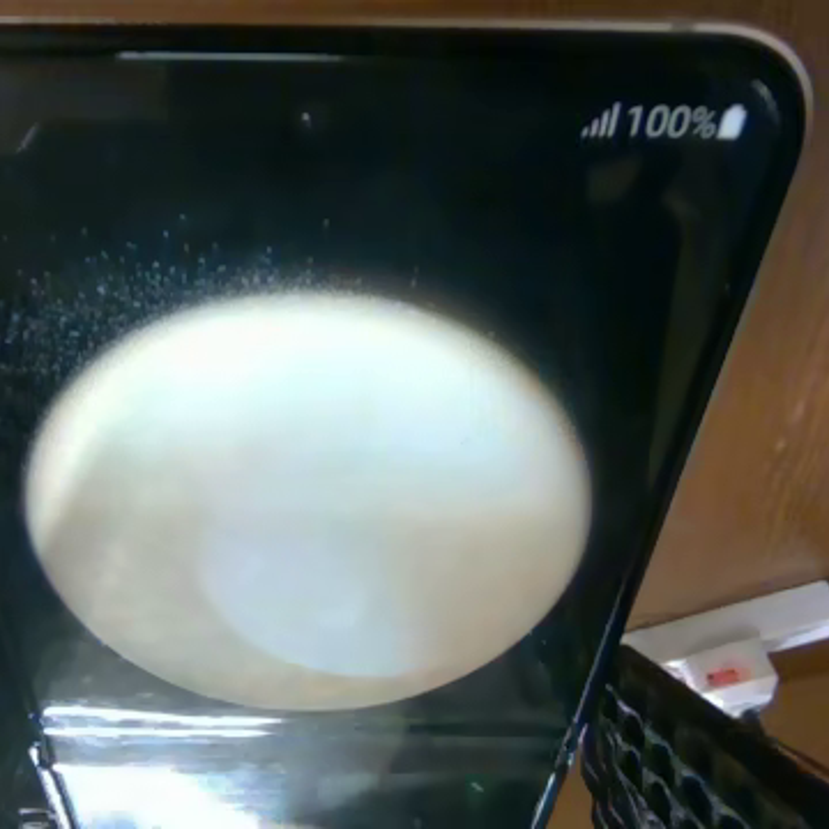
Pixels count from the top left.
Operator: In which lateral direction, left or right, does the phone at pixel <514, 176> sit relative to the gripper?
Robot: right
